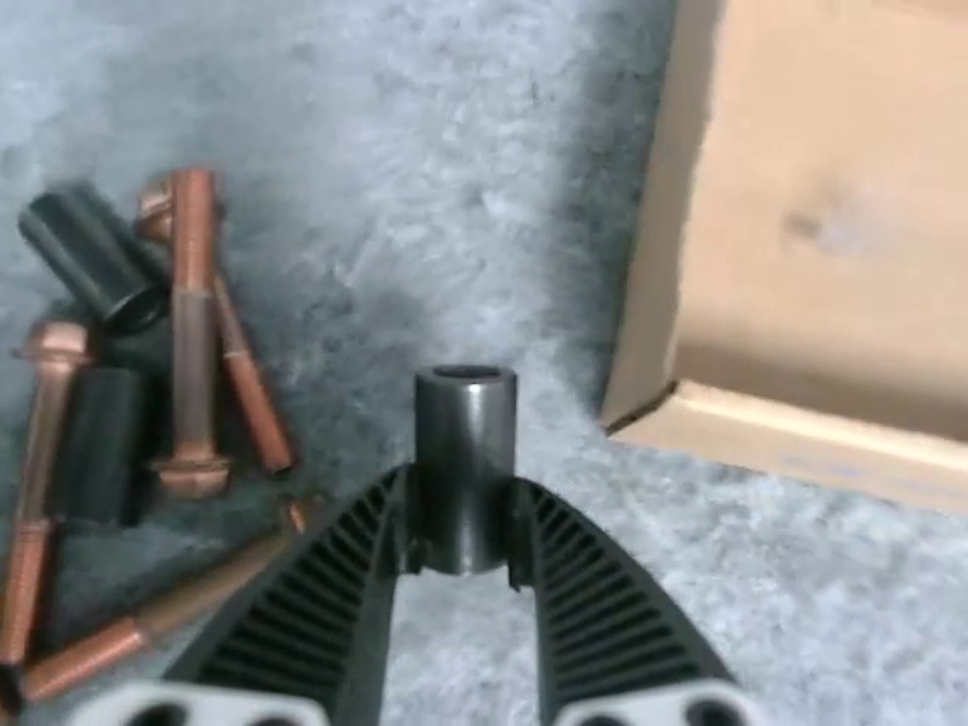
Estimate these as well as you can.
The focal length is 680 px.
Before I go further, how long is the upright black sleeve?
A: 18mm
B: 39mm
C: 26mm

B

Find the depth of the cardboard box.
A: 85mm
B: 183mm

B

The upright black sleeve: how wide (mm)?

19mm.

